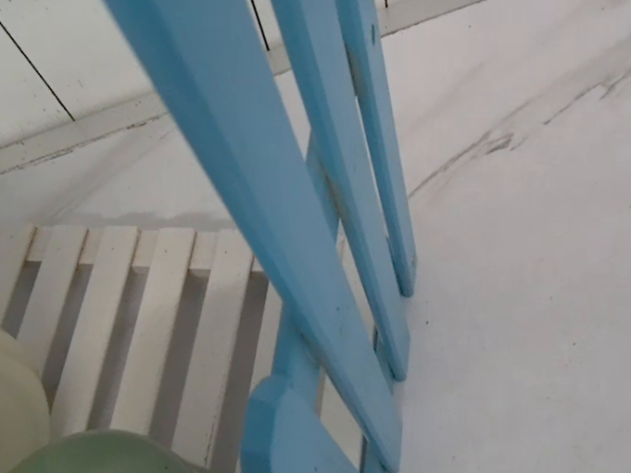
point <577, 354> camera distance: 10.3 in.
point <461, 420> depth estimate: 10.2 in.
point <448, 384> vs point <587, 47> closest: Point <448, 384>.
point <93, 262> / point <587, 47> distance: 11.2 in.
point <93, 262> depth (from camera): 13.2 in.
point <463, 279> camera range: 11.4 in.
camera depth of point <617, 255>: 11.0 in.
